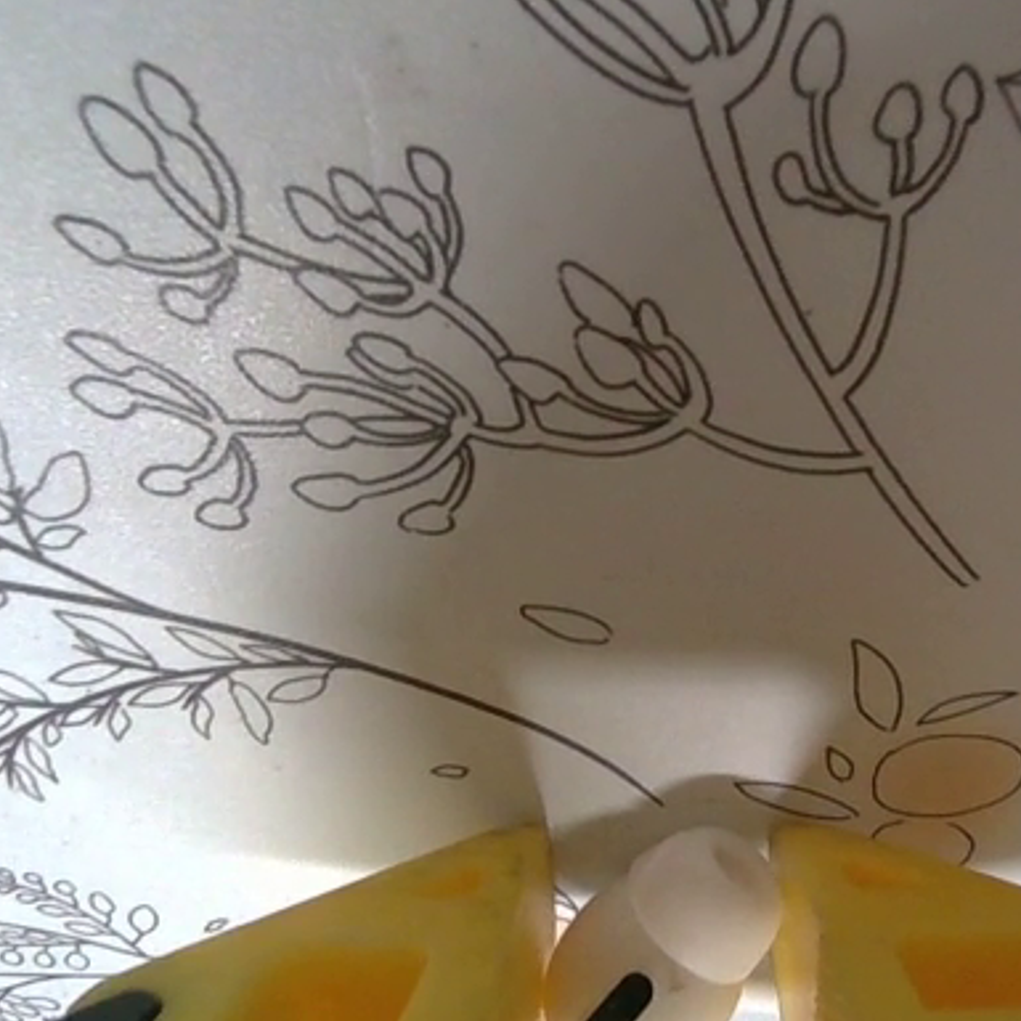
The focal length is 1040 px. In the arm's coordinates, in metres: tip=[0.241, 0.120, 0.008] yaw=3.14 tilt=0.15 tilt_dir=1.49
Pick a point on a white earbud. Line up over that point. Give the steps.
White earbud: at (651, 969)
Spot straight below the gripper: (662, 873)
Error right in the picture ≈ -0.001 m
Error up in the picture ≈ 0.003 m
Picture right, in the arm's axes = (cos(yaw), sin(yaw)) = (cos(3.14), sin(3.14)) = (-1.000, 0.002)
Picture up, in the arm's axes = (-sin(yaw), cos(yaw)) = (-0.002, -1.000)
Move = error right · picture right + error up · picture up = -0.001 · (-1.000, 0.002) + 0.003 · (-0.002, -1.000) = (0.001, -0.003) m
New position = tip + move = (0.241, 0.120) + (0.001, -0.003) = (0.242, 0.117) m
Length of the move = √(0.001² + (-0.003)²) = 0.003 m
Lined up already (within 0.02 m)? 0.003 < 0.02, so yes
